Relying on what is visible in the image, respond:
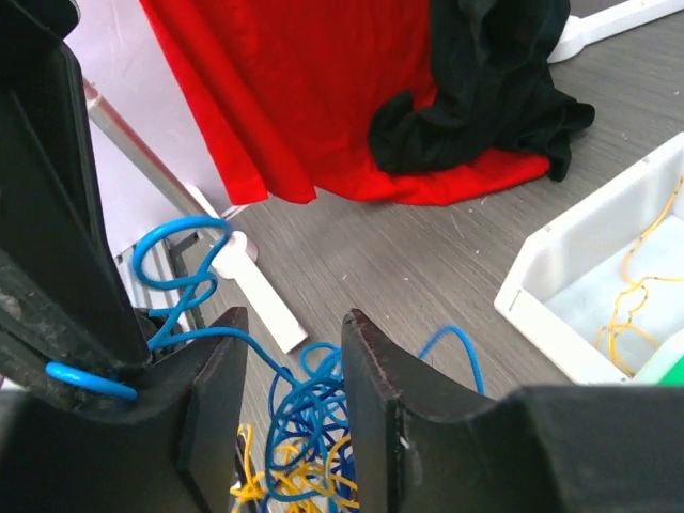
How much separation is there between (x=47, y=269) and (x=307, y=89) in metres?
0.412

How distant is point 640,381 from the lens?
0.964ft

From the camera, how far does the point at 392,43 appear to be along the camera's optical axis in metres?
0.510

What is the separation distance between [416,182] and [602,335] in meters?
0.242

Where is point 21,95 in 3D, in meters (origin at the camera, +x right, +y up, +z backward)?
(-0.069, 0.035, -0.094)

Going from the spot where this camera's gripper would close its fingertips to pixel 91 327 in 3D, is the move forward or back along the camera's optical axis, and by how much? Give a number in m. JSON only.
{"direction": "back", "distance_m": 0.076}

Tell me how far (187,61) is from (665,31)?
1.756ft

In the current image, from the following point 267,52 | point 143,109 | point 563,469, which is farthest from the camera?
point 143,109

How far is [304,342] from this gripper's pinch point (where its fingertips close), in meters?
0.333

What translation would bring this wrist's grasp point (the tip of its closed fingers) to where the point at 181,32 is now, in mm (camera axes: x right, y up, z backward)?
(-100, 182, -178)

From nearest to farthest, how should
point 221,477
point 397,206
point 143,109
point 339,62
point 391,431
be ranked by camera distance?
1. point 391,431
2. point 221,477
3. point 339,62
4. point 397,206
5. point 143,109

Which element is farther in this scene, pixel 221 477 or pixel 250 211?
pixel 250 211

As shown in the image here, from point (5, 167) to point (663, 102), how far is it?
58.0 cm

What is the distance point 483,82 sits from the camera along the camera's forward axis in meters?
0.405

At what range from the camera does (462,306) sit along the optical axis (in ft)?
1.422

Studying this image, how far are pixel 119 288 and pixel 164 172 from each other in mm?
423

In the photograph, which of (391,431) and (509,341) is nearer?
(391,431)

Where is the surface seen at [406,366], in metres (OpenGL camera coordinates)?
(0.013, -0.022, -0.095)

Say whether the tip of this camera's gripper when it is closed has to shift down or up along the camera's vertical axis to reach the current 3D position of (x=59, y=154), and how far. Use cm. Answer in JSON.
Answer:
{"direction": "up", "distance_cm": 4.1}

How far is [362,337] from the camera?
11.2 centimetres

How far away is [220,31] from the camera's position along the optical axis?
0.357 metres

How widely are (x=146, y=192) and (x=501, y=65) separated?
529 millimetres

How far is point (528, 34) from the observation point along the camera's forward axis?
305mm

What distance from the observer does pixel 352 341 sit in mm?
118

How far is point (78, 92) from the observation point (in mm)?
99

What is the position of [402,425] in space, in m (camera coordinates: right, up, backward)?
(0.008, -0.023, -0.063)
